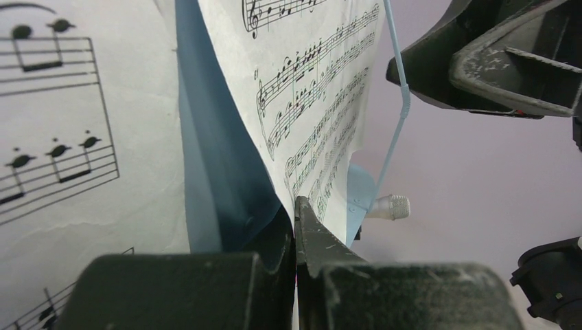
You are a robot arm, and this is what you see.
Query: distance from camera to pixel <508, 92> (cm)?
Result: That's 14.9 centimeters.
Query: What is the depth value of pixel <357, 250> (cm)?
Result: The depth is 88.4 centimeters.
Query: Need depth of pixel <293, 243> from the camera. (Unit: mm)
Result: Approximately 94 millimeters.
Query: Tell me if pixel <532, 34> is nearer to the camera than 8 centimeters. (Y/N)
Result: N
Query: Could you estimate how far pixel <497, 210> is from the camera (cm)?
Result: I'd say 68.9 centimeters.
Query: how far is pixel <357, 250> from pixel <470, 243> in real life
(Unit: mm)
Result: approx 298 millimeters
